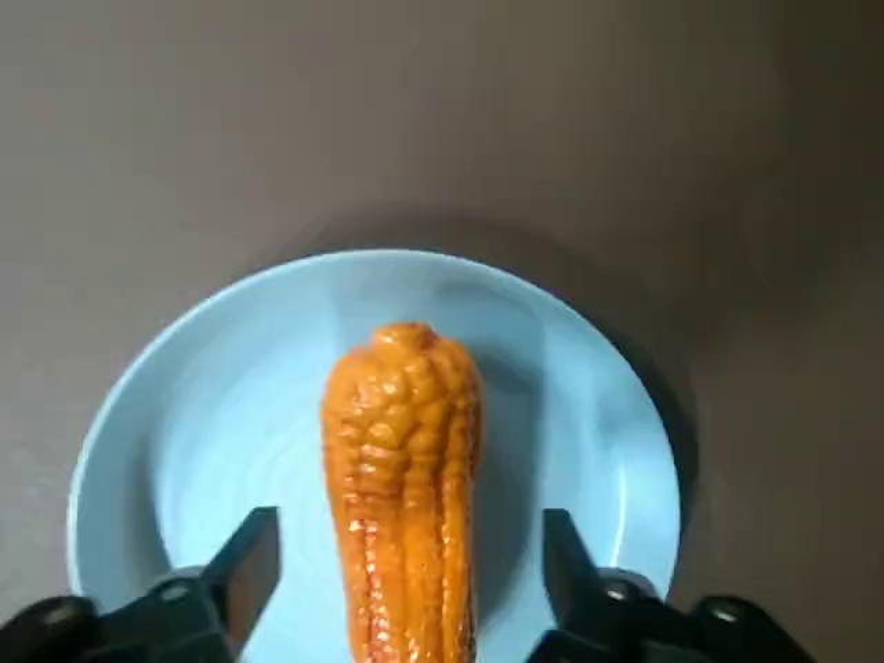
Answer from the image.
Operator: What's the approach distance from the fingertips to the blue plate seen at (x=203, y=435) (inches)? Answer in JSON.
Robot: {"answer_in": 0.6}
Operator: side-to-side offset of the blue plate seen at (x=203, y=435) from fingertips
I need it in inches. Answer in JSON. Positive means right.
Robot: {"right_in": -2.7}
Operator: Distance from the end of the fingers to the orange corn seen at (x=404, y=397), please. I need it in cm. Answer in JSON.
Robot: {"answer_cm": 4.8}
